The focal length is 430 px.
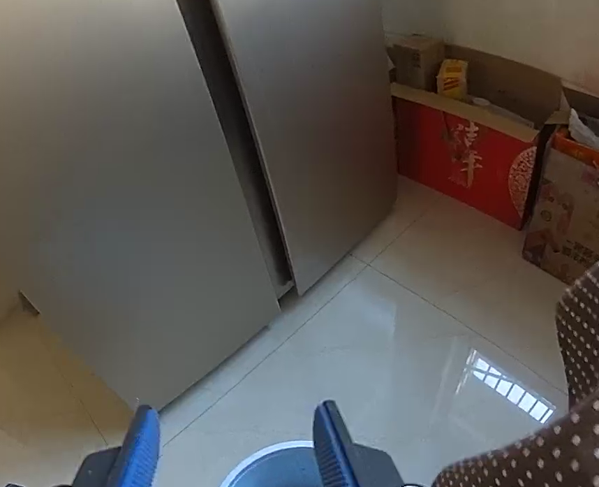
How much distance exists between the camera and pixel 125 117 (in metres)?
0.602

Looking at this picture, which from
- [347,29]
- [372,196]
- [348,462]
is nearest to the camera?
[348,462]

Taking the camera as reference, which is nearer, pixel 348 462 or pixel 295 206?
pixel 348 462

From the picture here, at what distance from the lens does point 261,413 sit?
0.827 meters

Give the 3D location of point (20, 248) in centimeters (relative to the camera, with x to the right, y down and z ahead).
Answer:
(-41.6, -0.5, 55.0)

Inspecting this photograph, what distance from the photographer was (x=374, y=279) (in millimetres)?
1057

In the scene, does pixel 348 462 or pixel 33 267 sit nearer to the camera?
pixel 348 462

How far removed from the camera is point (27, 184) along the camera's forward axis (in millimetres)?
522

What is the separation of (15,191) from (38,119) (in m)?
0.109

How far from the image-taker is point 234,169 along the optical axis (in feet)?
2.682

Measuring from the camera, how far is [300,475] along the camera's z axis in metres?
0.656

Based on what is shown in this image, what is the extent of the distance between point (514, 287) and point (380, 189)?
0.483m

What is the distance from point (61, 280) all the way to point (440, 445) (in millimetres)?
753

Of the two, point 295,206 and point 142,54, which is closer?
point 142,54

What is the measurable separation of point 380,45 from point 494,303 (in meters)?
0.686

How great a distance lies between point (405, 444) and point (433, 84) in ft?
3.357

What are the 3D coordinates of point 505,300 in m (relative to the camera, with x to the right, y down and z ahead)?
(0.507, 0.121, 0.956)

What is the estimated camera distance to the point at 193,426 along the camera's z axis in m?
0.819

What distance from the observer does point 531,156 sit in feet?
3.321

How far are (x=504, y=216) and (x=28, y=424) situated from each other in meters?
1.443

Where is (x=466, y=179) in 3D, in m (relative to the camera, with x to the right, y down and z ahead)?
(0.512, -0.206, 1.235)

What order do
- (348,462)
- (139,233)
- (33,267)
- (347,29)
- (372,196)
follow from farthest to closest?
(372,196) → (347,29) → (139,233) → (33,267) → (348,462)

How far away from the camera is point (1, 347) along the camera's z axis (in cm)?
105.5
